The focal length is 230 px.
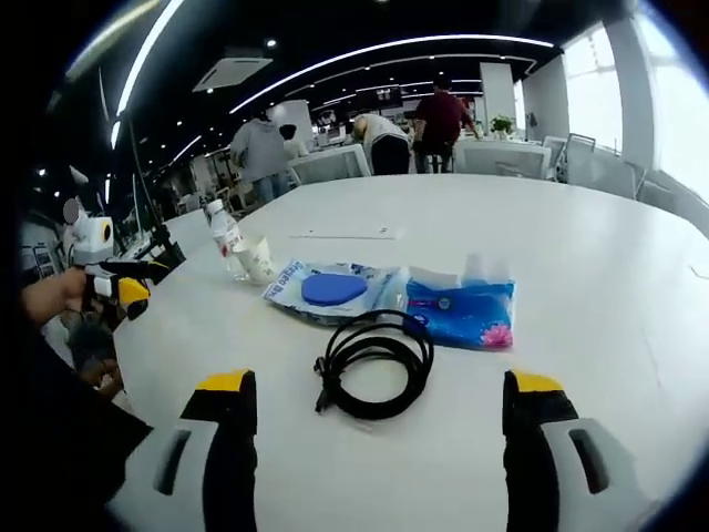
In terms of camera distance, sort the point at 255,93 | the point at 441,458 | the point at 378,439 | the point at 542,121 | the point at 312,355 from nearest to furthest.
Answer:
1. the point at 441,458
2. the point at 378,439
3. the point at 312,355
4. the point at 542,121
5. the point at 255,93

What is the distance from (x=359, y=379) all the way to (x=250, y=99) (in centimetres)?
590.2

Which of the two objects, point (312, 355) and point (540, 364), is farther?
point (312, 355)

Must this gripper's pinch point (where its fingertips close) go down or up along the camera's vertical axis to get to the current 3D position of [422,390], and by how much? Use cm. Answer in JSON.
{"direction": "down", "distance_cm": 6.3}

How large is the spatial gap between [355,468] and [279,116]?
5701 mm

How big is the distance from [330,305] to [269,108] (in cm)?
567.2

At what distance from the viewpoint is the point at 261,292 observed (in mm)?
414

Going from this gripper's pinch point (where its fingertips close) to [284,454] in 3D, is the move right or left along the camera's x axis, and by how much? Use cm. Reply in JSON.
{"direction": "left", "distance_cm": 10.1}

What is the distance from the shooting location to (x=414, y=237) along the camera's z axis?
1.581ft

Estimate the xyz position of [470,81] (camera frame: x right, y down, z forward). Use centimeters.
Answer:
(212.0, -415.5, 357.2)

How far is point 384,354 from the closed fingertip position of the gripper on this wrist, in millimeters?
137

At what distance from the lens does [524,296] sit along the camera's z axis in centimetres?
29.1

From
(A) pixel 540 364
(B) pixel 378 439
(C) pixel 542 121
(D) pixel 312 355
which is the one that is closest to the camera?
(B) pixel 378 439

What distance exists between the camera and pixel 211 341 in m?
0.316

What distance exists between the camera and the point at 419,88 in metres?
3.981

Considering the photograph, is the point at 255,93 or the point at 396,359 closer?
the point at 396,359

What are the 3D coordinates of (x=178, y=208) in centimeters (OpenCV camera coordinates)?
(-340.3, -108.8, 296.1)

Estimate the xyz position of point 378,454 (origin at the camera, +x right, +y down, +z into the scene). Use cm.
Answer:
(0.4, 16.8, 16.7)

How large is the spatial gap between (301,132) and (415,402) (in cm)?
528.7

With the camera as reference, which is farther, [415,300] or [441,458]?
[415,300]

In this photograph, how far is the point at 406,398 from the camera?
0.661 ft

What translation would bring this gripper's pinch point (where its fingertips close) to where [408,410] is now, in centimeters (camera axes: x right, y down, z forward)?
(2.3, 8.2, 7.4)

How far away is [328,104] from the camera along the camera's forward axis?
4.278 m

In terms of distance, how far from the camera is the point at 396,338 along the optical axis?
0.917 ft

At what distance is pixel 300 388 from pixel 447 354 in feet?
0.568

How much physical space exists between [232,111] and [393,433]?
244.70 inches

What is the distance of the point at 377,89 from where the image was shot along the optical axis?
8.676 ft
